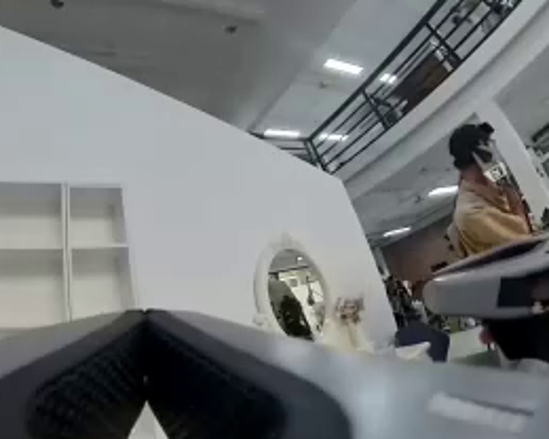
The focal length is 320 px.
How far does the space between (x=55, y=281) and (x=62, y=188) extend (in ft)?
1.492

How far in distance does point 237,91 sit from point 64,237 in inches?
225.63

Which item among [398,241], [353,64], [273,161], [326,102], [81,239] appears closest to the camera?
[81,239]

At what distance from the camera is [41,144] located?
54.90 inches

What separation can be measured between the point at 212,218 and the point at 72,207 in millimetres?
815

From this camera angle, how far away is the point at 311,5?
497.4 cm

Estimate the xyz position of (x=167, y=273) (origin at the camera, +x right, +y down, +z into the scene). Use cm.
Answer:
(-53.0, 29.2, 160.1)

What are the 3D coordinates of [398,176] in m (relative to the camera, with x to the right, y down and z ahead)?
(1.946, -0.624, 5.213)

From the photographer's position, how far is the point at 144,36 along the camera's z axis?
14.492 feet

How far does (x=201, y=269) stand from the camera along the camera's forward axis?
1.731 m

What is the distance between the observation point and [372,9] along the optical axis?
16.869ft

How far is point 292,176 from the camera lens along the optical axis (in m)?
2.499

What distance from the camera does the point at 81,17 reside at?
3.633 metres

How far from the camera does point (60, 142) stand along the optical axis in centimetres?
146.9

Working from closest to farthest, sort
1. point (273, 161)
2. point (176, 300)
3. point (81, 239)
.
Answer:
1. point (81, 239)
2. point (176, 300)
3. point (273, 161)

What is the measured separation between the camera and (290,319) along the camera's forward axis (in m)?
1.967

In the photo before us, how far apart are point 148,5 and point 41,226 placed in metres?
4.382

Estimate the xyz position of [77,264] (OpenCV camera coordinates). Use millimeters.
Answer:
(-915, 254, 1337)

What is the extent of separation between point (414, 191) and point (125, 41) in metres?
5.798

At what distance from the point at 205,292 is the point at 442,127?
399.7 cm

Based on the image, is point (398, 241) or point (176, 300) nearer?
point (176, 300)

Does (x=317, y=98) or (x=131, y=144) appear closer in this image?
(x=131, y=144)
